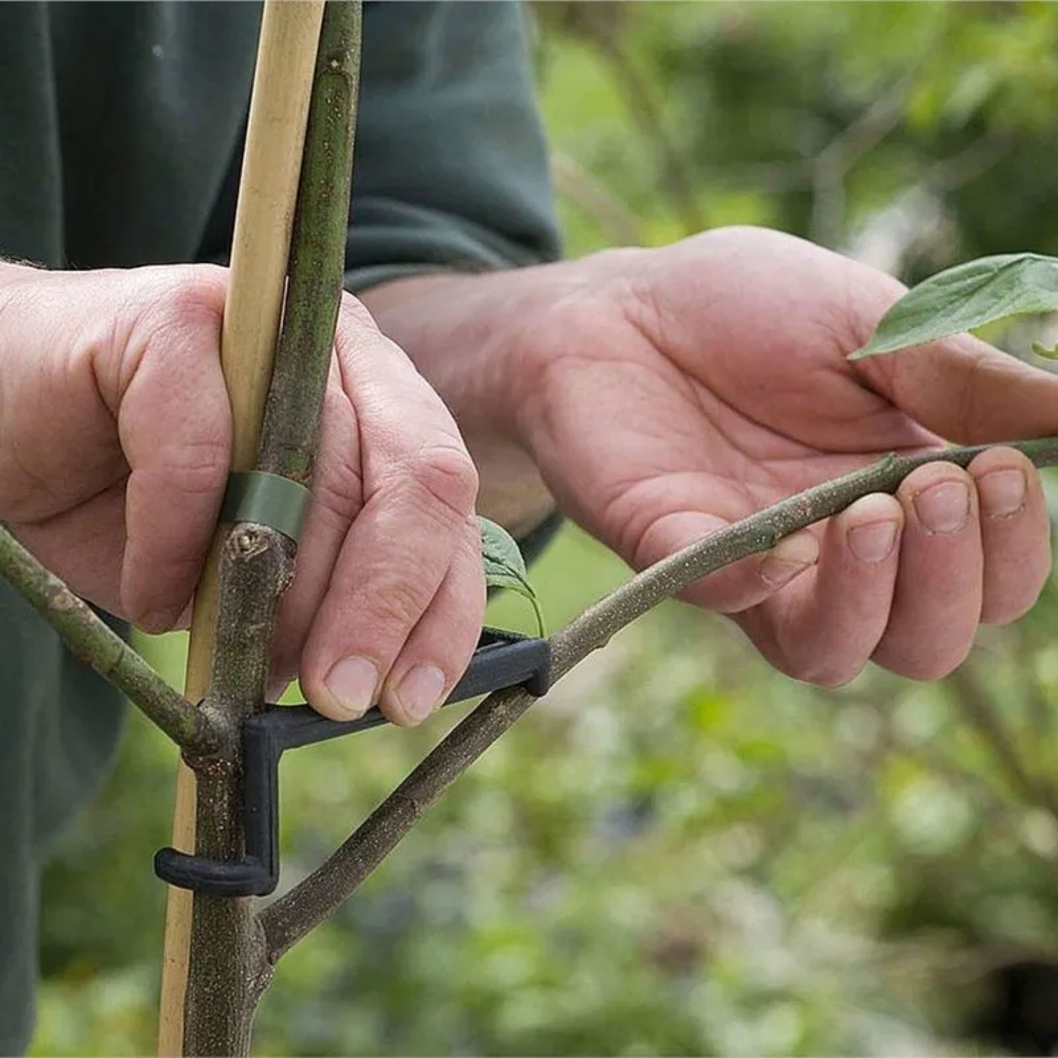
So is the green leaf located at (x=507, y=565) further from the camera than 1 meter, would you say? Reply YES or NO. NO
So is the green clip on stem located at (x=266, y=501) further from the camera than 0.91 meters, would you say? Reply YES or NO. NO
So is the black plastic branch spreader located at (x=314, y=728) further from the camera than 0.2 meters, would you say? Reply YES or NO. YES
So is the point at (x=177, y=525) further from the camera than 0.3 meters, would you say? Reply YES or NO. YES
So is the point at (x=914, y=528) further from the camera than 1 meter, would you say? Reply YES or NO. NO
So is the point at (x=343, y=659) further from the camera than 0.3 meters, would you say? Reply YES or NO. YES
